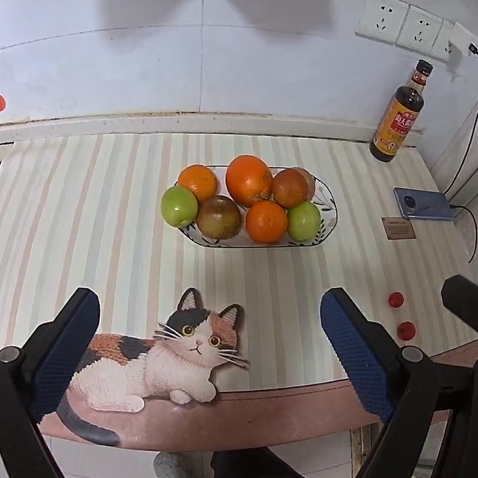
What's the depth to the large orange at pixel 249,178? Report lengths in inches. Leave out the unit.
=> 17.8
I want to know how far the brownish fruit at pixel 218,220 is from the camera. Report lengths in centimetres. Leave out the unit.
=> 42.6
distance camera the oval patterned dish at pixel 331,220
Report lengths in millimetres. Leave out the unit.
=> 472
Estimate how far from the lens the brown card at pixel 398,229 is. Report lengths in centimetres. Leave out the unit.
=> 49.5
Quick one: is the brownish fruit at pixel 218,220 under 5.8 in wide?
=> yep
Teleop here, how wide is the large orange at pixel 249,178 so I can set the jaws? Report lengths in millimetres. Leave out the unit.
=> 72
